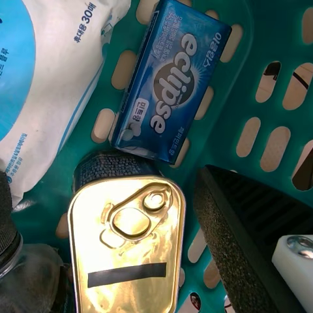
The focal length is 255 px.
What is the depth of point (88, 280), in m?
0.13
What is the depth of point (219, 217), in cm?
9.0
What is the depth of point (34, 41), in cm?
9.4
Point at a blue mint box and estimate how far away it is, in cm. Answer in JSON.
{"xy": [172, 81], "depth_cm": 12.9}
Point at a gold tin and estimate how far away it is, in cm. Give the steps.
Location: (126, 257)
Edge pixels: (70, 244), (181, 244)
Size in pixels = 181 - 70 = 111 px
True size ≈ 5.7 cm
Depth = focal length * true size / size in pixels = 255 * 5.7 / 111 = 13.1 cm
